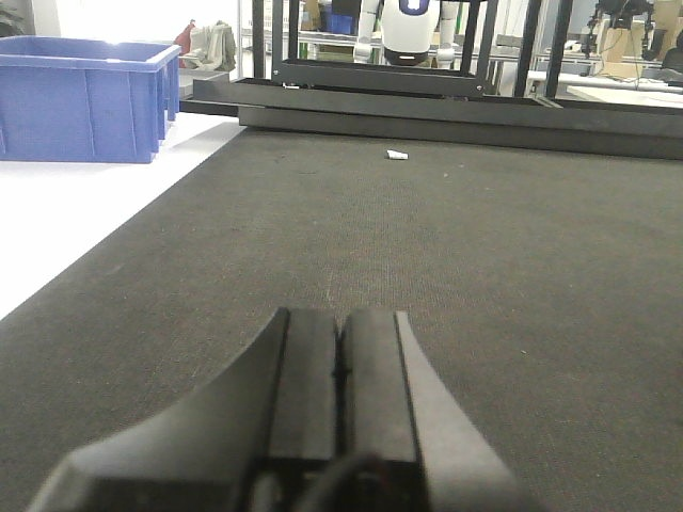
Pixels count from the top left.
**Does the surface at 176,384 or the surface at 474,172 sit farther from the camera?**
the surface at 474,172

**closest to cam between the surface at 490,239 and the blue plastic bin @ 85,98?**
the surface at 490,239

**For this image, is the surface at 435,399 less than 20 cm away from the camera? Yes or no?**
yes

